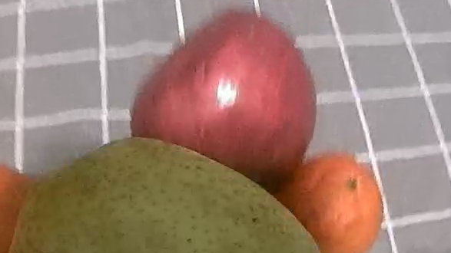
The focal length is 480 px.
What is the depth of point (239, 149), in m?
0.150
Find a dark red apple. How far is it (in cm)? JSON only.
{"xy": [233, 93], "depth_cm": 14.6}
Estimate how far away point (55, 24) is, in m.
0.220
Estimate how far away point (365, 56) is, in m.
0.222
